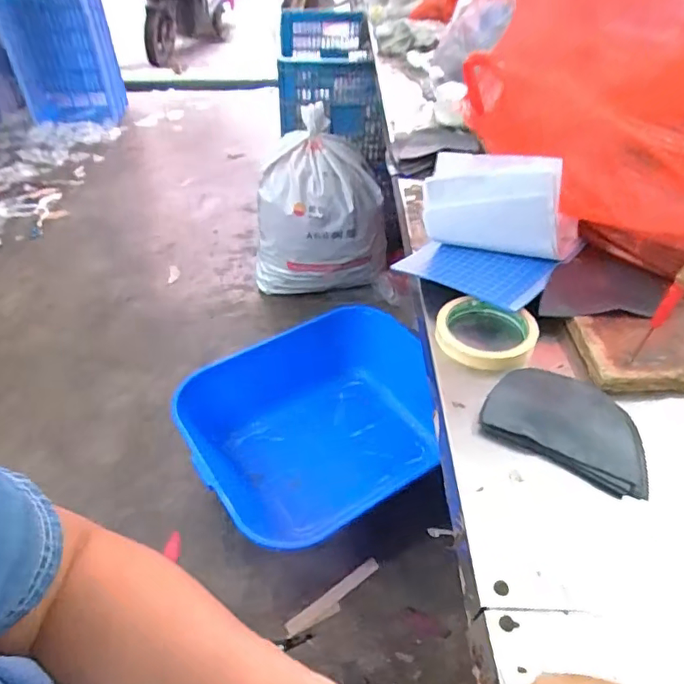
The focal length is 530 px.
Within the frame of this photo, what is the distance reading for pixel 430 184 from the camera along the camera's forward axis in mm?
590

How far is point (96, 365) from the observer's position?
148.6 centimetres

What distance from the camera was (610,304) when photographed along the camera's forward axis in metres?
0.529

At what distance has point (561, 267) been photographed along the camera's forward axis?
1.901 ft

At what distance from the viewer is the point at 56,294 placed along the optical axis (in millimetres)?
1705

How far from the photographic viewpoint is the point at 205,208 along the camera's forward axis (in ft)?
8.027

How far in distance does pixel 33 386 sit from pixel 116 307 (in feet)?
1.086

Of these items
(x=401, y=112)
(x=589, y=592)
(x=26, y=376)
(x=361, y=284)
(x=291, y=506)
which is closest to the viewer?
(x=589, y=592)

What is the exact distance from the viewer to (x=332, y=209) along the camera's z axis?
1517 millimetres

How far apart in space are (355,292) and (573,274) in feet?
3.888

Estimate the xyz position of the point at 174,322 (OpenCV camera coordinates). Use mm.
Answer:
(-530, -59, 1660)

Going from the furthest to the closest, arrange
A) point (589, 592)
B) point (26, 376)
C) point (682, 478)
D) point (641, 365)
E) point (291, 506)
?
1. point (26, 376)
2. point (291, 506)
3. point (641, 365)
4. point (682, 478)
5. point (589, 592)

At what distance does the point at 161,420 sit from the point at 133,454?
0.112 meters

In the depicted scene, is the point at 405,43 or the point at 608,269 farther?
the point at 405,43

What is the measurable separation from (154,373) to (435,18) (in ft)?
3.775

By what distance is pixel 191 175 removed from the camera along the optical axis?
100.33 inches

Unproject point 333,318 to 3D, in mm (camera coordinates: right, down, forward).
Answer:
(-26, -58, 1406)

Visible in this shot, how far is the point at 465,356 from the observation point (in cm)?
50.3

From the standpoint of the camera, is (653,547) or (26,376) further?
(26,376)

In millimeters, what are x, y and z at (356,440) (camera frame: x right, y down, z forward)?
(34, 243, 1298)

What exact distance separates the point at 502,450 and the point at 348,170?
1.286 metres

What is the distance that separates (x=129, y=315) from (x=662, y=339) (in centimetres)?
144.9

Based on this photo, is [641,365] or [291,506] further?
[291,506]
